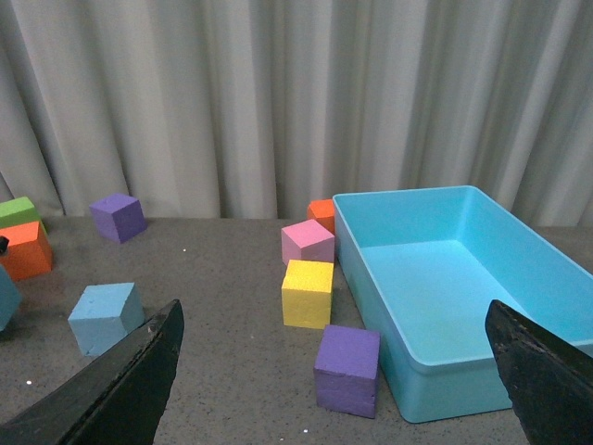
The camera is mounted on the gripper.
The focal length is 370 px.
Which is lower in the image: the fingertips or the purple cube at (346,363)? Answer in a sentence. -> The purple cube at (346,363) is lower in the image.
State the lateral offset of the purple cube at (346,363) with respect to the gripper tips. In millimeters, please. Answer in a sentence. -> Lining my fingers up with the purple cube at (346,363) takes a sideways move of 38 millimeters right.
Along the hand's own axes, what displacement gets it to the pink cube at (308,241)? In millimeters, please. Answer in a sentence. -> Measured from the fingertips in the gripper's frame, the pink cube at (308,241) lies 6 millimeters right, 210 millimeters down and 366 millimeters forward.
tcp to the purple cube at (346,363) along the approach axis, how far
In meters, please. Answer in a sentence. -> The forward distance from the fingertips along the gripper's pointing direction to the purple cube at (346,363) is 0.158 meters.
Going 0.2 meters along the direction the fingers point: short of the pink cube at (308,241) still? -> yes
